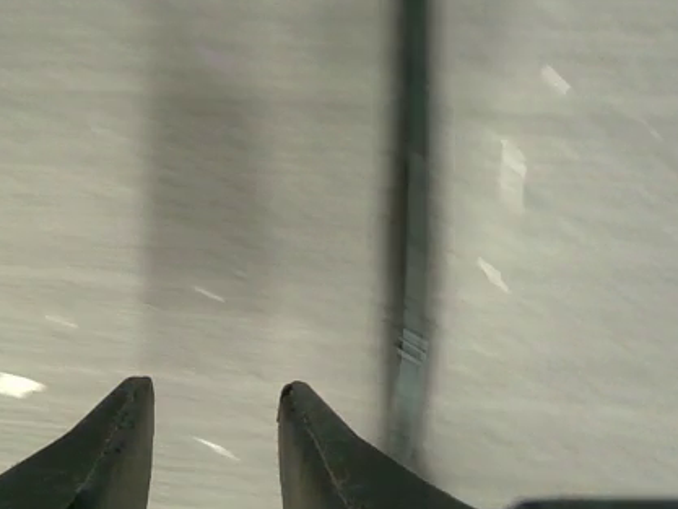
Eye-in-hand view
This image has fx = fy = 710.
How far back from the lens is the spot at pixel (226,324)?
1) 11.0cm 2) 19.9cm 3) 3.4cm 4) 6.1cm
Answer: 2
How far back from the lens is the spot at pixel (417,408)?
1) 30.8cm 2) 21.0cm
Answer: 2
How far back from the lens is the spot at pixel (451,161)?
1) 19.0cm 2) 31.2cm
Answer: 1
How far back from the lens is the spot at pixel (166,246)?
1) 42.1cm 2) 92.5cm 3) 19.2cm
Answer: 3
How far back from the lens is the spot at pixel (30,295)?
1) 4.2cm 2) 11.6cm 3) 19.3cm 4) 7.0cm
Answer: 3
